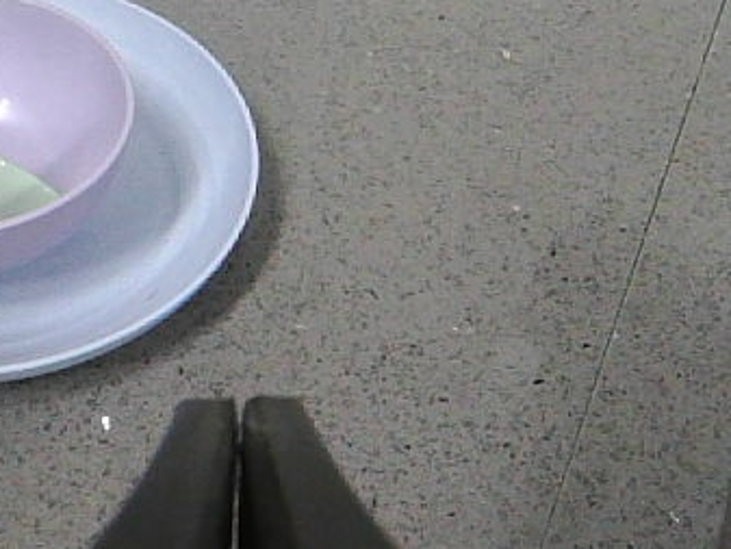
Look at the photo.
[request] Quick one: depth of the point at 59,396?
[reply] Approximately 367mm.
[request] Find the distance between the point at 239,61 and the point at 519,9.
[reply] My estimate is 161mm.
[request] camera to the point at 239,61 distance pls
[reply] Looks like 506mm.
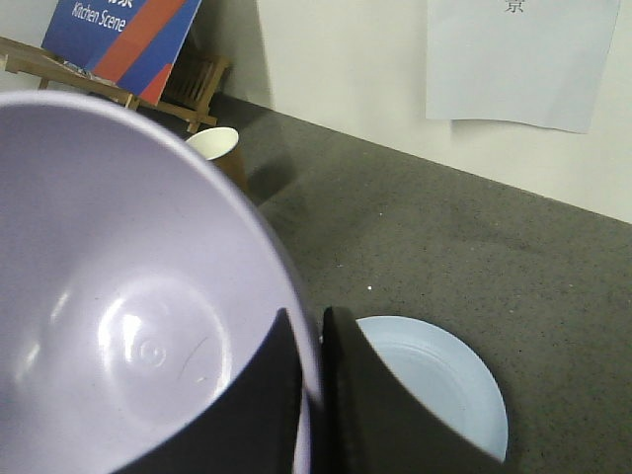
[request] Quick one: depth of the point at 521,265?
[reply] Approximately 616mm.
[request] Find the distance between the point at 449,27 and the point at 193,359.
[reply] My estimate is 564mm.
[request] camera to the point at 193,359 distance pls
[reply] Looks like 160mm.
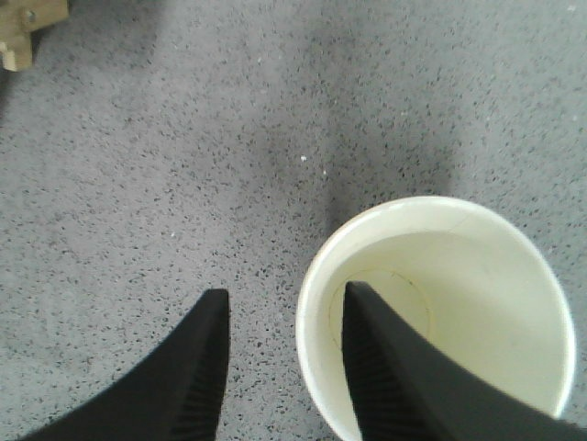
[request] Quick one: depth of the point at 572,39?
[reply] Approximately 305mm.
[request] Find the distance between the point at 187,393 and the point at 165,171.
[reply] My estimate is 238mm.
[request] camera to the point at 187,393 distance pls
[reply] Looks like 73mm.
